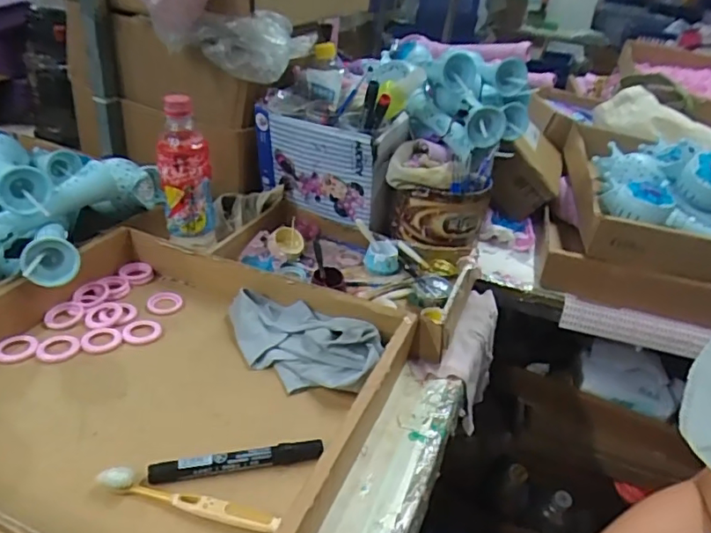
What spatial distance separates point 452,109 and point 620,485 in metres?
0.659

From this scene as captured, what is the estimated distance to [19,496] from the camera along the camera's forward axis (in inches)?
15.54

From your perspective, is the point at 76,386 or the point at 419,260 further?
the point at 419,260

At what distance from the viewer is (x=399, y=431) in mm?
492

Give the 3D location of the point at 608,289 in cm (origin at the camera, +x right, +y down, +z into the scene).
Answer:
(32.9, 3.0, 70.5)

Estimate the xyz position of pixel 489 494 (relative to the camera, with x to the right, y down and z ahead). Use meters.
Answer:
(0.239, 0.406, 0.966)

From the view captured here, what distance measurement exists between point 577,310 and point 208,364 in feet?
1.553

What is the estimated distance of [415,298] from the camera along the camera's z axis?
2.194 ft

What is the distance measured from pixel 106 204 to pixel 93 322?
0.168 meters

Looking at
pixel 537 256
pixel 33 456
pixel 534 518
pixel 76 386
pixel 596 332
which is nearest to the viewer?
pixel 33 456

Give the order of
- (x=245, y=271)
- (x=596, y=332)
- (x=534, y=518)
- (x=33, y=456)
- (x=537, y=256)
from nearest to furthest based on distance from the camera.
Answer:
(x=33, y=456), (x=245, y=271), (x=596, y=332), (x=537, y=256), (x=534, y=518)

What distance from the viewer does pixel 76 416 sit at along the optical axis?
45.8 centimetres

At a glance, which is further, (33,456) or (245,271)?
(245,271)

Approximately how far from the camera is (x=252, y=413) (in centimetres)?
48.3

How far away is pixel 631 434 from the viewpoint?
86.3 centimetres

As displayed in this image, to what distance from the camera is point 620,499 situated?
894 millimetres

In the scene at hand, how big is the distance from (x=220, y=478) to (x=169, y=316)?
9.03 inches

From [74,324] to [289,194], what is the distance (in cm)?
33.1

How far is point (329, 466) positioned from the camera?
0.382 meters

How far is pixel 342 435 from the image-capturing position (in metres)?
0.407

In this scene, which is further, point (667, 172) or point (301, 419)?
point (667, 172)

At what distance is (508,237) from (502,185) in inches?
3.69

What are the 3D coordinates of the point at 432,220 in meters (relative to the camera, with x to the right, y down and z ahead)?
(0.102, -0.061, 0.717)
